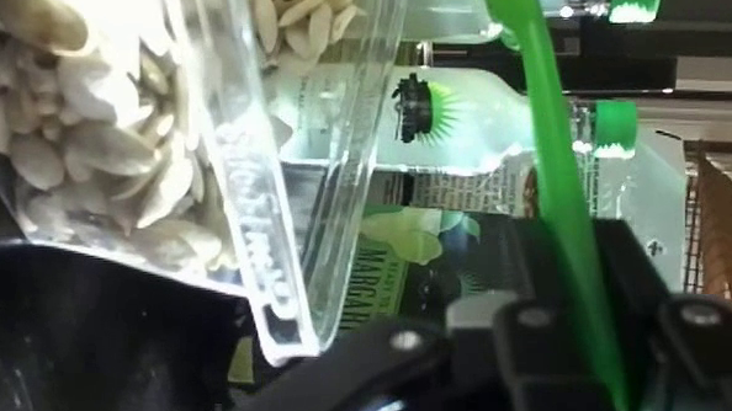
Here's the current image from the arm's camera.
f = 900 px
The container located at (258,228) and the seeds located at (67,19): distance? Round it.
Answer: ~5 centimetres
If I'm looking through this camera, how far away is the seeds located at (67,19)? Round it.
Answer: ~16 centimetres
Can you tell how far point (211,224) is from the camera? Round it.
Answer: ~19 centimetres
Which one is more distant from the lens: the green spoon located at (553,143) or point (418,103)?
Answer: point (418,103)
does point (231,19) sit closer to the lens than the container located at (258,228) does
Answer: yes
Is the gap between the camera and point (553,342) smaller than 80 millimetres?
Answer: no
